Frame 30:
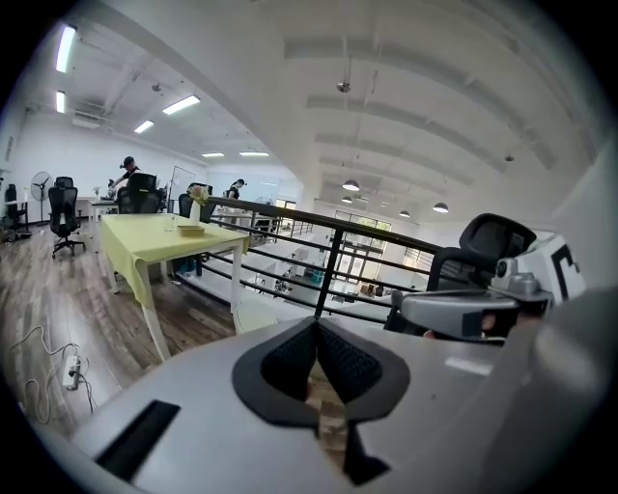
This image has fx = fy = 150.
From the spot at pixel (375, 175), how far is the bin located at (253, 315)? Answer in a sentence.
That's roughly 6.02 m.
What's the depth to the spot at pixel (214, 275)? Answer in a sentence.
I'd estimate 1.55 m.
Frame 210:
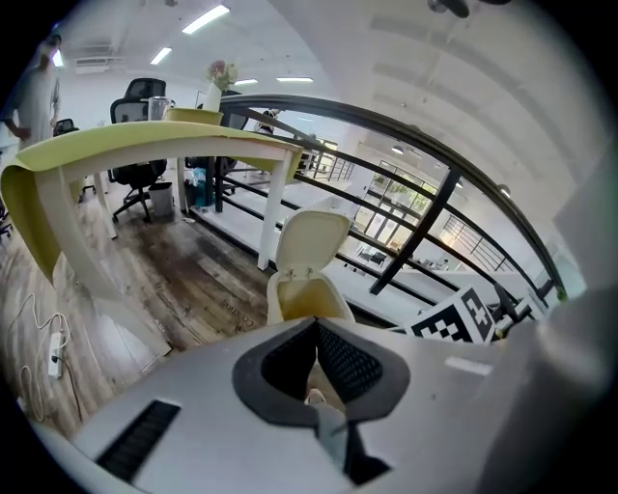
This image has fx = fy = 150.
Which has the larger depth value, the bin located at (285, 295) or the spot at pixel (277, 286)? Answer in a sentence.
The bin located at (285, 295) is further.
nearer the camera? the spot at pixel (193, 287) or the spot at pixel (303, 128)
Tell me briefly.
The spot at pixel (193, 287), it seems.
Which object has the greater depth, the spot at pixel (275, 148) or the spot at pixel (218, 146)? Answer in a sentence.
The spot at pixel (275, 148) sits farther back.
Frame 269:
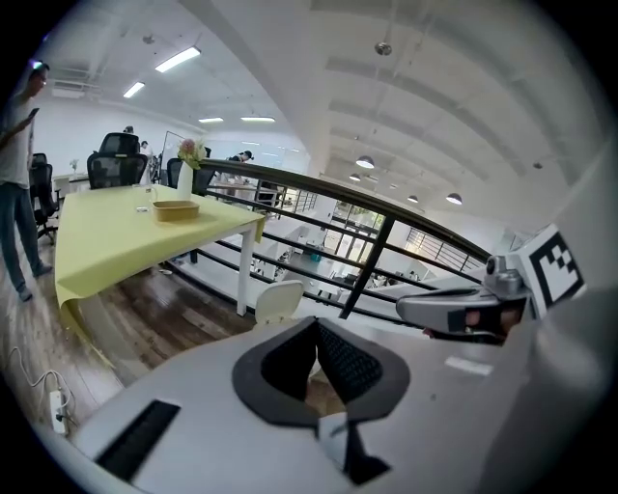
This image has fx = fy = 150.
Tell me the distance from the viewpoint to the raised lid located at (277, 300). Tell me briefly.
0.52 m from the camera.
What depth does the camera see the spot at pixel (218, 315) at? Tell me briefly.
Roughly 0.89 m.
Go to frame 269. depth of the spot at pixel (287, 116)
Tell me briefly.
2.04 m from the camera.
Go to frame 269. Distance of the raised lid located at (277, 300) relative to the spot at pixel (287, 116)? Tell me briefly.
Straight line: 2.92 m.
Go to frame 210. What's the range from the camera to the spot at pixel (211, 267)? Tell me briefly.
Approximately 0.82 m.
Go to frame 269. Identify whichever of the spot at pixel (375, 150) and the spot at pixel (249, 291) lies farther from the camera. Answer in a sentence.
The spot at pixel (375, 150) is further.
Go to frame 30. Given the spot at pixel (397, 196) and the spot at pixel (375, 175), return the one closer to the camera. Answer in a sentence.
It looks like the spot at pixel (375, 175) is nearer.
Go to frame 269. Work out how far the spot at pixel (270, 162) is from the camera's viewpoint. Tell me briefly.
Around 4.63 m.
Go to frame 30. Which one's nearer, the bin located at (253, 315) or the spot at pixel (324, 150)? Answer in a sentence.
It's the bin located at (253, 315).
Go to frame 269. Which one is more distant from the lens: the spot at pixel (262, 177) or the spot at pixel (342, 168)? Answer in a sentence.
The spot at pixel (342, 168), it's more distant.
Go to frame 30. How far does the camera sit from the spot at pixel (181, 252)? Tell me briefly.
Looks like 0.56 m.
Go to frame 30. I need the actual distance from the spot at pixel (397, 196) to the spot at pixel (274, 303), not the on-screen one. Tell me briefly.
Around 6.74 m.
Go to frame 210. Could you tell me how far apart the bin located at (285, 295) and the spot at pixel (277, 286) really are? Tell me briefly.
About 0.11 m apart.
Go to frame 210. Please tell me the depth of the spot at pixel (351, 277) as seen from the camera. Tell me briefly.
Maybe 1.00 m.
